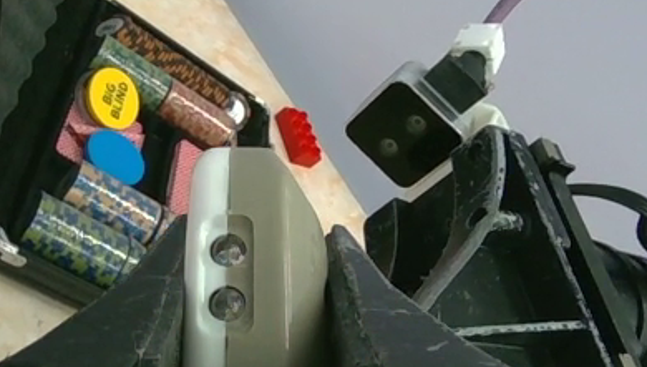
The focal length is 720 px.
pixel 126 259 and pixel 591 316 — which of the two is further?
pixel 126 259

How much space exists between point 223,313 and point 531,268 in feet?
0.529

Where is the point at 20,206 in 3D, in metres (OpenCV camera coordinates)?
(-0.189, 0.015, 0.432)

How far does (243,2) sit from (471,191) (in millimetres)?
733

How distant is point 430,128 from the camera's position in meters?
0.309

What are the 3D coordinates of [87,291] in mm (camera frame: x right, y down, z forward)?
(-151, 69, 449)

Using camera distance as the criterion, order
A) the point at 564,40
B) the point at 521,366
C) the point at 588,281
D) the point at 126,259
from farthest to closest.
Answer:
the point at 564,40
the point at 126,259
the point at 588,281
the point at 521,366

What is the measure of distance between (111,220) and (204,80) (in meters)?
0.216

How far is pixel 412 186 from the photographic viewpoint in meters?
0.323

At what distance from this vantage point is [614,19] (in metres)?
0.716

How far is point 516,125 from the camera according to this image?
78.1 centimetres

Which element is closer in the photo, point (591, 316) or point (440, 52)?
point (591, 316)

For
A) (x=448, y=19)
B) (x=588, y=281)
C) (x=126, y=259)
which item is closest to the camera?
(x=588, y=281)

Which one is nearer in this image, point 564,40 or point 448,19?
point 564,40

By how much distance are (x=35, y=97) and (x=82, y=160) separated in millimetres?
61

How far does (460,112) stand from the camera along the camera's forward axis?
1.017 ft

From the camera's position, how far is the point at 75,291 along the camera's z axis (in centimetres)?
44.8

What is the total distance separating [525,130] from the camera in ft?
2.552

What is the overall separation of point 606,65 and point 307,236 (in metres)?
0.689

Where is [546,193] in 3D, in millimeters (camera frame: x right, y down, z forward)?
(77, 3, 257)

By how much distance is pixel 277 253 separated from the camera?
105 mm

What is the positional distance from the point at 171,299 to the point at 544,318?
16.5 centimetres

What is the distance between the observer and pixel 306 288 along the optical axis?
0.107 metres
